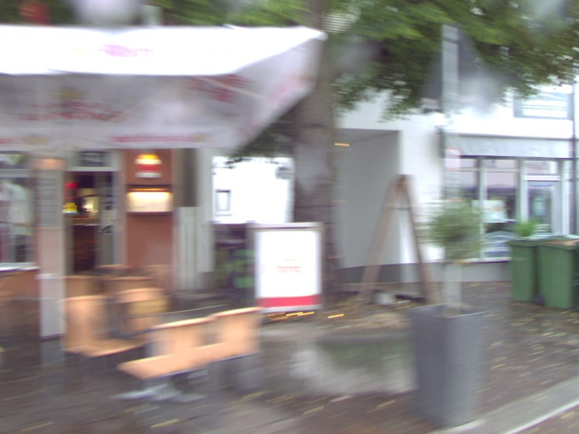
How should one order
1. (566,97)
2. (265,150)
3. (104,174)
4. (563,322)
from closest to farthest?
(265,150) → (563,322) → (104,174) → (566,97)

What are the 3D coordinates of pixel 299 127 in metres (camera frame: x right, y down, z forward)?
(0.09, -0.91, 6.26)

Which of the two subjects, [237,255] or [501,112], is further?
[501,112]

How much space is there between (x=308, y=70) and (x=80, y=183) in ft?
45.3

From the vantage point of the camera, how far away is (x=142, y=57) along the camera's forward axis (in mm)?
3475

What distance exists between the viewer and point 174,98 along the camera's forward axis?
268 inches

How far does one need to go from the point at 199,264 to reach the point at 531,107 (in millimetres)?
8310

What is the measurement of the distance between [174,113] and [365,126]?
5.86 m

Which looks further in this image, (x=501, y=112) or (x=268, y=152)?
(x=501, y=112)

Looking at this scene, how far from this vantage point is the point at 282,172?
6.45 metres

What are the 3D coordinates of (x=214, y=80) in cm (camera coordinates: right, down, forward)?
(-72, -126, 558)

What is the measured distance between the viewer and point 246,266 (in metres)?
5.59

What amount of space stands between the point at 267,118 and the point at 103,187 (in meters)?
6.54

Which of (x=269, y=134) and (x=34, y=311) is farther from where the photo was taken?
(x=34, y=311)

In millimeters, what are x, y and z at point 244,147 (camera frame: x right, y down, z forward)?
(-510, -742, 6568)

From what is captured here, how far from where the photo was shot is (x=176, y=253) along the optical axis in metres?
10.8

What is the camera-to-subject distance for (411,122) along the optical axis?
40.9 feet

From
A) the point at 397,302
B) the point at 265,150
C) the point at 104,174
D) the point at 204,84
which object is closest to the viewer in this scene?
the point at 204,84

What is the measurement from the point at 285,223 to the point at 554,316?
20.8 feet

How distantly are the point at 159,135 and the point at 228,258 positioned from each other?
81.4 inches

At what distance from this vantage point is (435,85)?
17.8 ft

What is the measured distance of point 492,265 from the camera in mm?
13203

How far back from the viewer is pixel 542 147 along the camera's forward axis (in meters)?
13.5
